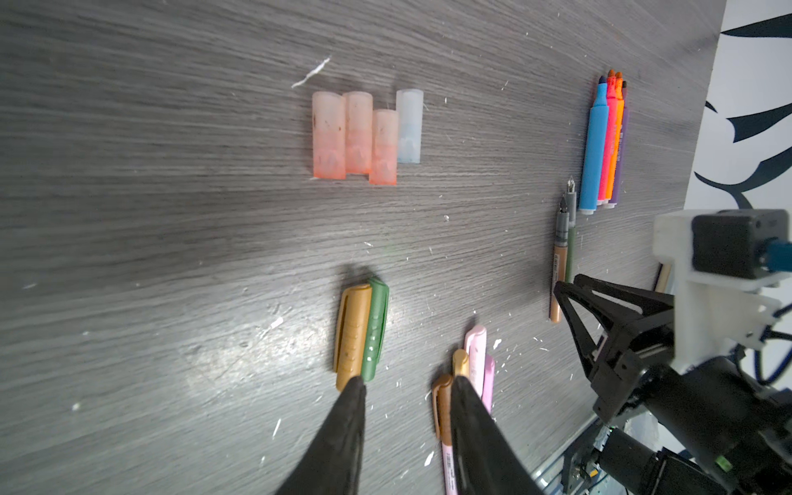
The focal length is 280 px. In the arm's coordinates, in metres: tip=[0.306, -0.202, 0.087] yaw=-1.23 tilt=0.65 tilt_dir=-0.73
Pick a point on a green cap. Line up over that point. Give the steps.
Green cap: at (378, 315)
Spot straight below the gripper: (328, 312)
Gap right in the picture ≈ 0.025 m
Gap up in the picture ≈ -0.002 m
Picture right, in the arm's axes = (cos(yaw), sin(yaw)) = (cos(-1.23), sin(-1.23)) = (0.334, -0.942)
Picture up, in the arm's axes = (-sin(yaw), cos(yaw)) = (0.942, 0.334)
Move = gap right × picture right + gap up × picture up = 0.025 × (0.334, -0.942) + (-0.002) × (0.942, 0.334) = (0.006, -0.024) m
Target = tip + move = (0.306, -0.202) + (0.006, -0.024) = (0.312, -0.226) m
Distance to move = √(0.006² + (-0.024)²) = 0.025 m
Lined up before the move (within 0.02 m)? 0.025 ≥ 0.02, so no
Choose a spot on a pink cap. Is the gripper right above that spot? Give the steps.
Pink cap: at (328, 102)
Spot straight below the gripper: (328, 312)
Gap right in the picture ≈ -0.001 m
Gap up in the picture ≈ 0.101 m
Picture right, in the arm's axes = (cos(yaw), sin(yaw)) = (cos(-1.23), sin(-1.23)) = (0.334, -0.942)
Picture up, in the arm's axes = (-sin(yaw), cos(yaw)) = (0.942, 0.334)
Move = gap right × picture right + gap up × picture up = -0.001 × (0.334, -0.942) + 0.101 × (0.942, 0.334) = (0.095, 0.035) m
Target = tip + move = (0.306, -0.202) + (0.095, 0.035) = (0.401, -0.167) m
Distance to move = √(0.095² + 0.035²) = 0.101 m
Lined up (within 0.02 m)? 0.101 ≥ 0.02, so no
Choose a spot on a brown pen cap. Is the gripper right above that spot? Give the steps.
Brown pen cap: at (441, 387)
Spot straight below the gripper: (328, 312)
Gap right in the picture ≈ 0.080 m
Gap up in the picture ≈ -0.073 m
Picture right, in the arm's axes = (cos(yaw), sin(yaw)) = (cos(-1.23), sin(-1.23)) = (0.334, -0.942)
Picture up, in the arm's axes = (-sin(yaw), cos(yaw)) = (0.942, 0.334)
Move = gap right × picture right + gap up × picture up = 0.080 × (0.334, -0.942) + (-0.073) × (0.942, 0.334) = (-0.042, -0.100) m
Target = tip + move = (0.306, -0.202) + (-0.042, -0.100) = (0.264, -0.302) m
Distance to move = √((-0.042)² + (-0.100)²) = 0.108 m
Lined up (within 0.02 m)? 0.108 ≥ 0.02, so no
